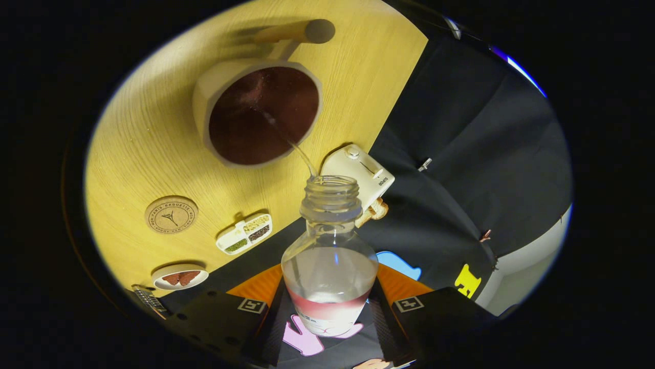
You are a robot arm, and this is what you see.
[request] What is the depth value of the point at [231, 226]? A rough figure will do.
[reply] 0.32 metres
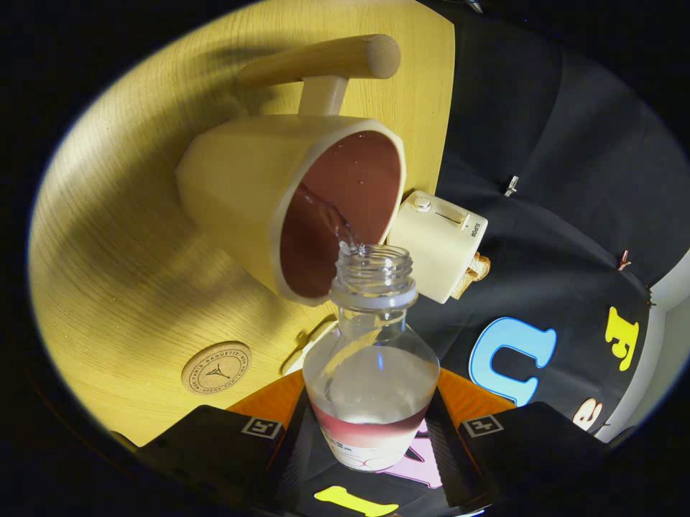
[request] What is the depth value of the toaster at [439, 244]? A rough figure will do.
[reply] 0.36 metres
